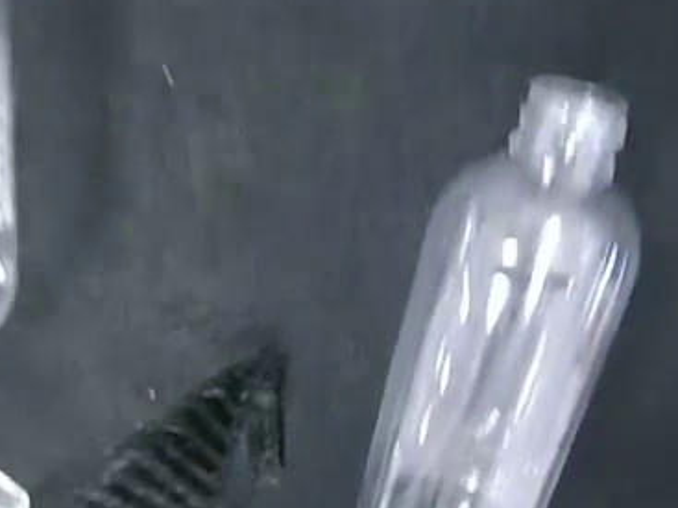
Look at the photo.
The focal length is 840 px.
Of the two, point (x=653, y=159) and point (x=496, y=420), the farther is point (x=496, y=420).
Going straight from point (x=196, y=117) to point (x=388, y=226) covers 5 cm.
The camera's distance to point (x=309, y=113) comes out to 17 cm.
